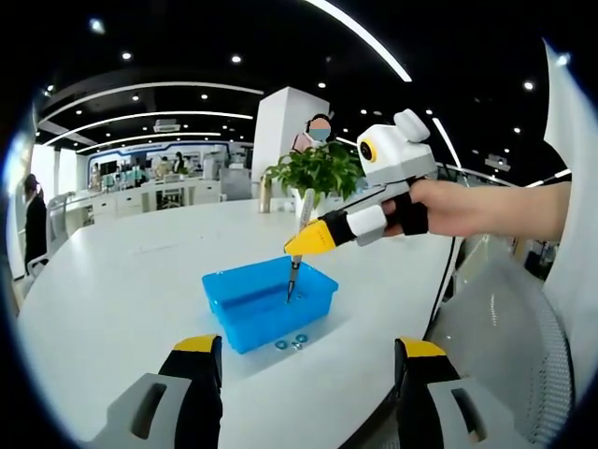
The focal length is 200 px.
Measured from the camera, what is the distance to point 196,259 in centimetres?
40.6

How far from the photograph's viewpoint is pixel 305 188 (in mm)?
734

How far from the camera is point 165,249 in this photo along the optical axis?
0.429 metres

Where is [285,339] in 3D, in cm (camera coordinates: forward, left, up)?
(23.6, 3.4, -12.5)

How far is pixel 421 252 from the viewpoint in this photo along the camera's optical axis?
1.965 feet

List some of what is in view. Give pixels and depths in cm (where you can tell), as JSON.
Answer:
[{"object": "slim metal tweezers", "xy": [294, 272], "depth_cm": 20.1}, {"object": "white table", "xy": [140, 272]}]

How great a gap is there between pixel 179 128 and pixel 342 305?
5825 millimetres

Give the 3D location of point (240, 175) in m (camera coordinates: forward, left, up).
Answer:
(2.514, 0.984, 0.948)

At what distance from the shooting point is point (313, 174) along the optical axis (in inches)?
26.79

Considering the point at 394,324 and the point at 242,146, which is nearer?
the point at 394,324

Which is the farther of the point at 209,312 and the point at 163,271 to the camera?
the point at 163,271

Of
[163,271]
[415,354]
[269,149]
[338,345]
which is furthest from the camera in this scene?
[269,149]

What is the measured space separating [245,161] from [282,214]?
15.411 ft

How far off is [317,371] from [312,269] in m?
0.163

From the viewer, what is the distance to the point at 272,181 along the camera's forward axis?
86.3 cm

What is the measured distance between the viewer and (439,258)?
555 millimetres

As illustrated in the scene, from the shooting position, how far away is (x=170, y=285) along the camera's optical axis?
0.970 feet

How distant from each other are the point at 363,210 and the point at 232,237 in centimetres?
48.4
